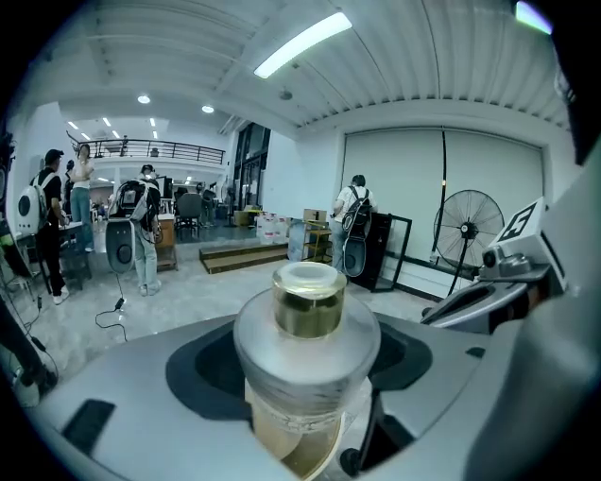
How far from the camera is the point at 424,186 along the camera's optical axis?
1661 millimetres

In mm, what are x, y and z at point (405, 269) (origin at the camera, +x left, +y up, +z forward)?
(-1549, -430, 1807)

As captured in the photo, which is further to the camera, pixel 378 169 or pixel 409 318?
pixel 378 169

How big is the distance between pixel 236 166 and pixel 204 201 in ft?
8.28

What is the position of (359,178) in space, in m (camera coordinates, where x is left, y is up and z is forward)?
(-0.736, 0.782, 1.636)

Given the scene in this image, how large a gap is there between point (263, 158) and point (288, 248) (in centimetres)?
368.2

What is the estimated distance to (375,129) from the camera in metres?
2.01

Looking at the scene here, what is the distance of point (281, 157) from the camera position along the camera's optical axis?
3496 millimetres

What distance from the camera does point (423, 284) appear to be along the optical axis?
5.329ft

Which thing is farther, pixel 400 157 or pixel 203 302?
pixel 400 157

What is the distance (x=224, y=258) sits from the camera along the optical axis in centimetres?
215.9

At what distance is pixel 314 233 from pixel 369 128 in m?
2.16

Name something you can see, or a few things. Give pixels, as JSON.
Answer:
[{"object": "small container", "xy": [307, 324]}]

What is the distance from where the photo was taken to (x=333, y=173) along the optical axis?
8.343 feet

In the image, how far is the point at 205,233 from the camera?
2821mm

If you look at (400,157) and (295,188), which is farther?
(295,188)

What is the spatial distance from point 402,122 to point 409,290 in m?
2.62

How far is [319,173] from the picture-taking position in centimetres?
274.1
